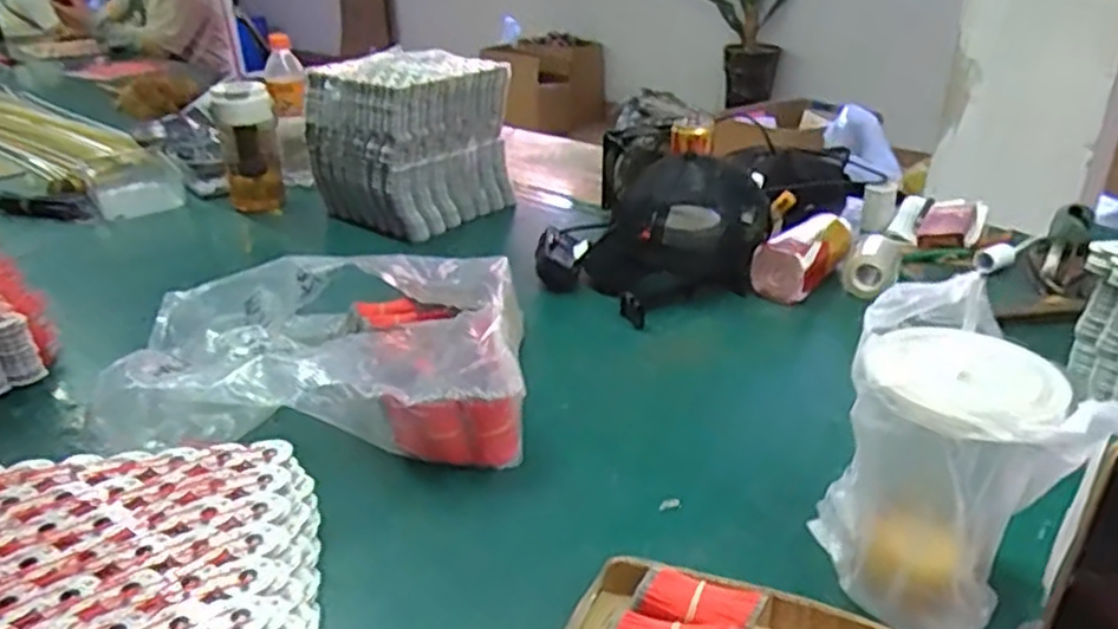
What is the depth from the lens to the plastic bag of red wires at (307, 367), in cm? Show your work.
Opposite edges: (98, 375), (525, 389)
True size parallel to the image plane ≈ 39.8 cm
Size in pixels = √((525 − 98)² + (389 − 375)²) = 427 px
Focal length ≈ 790 px
Distance from the camera = focal length × true size / size in pixels = 790 × 39.8 / 427 = 73.6 cm
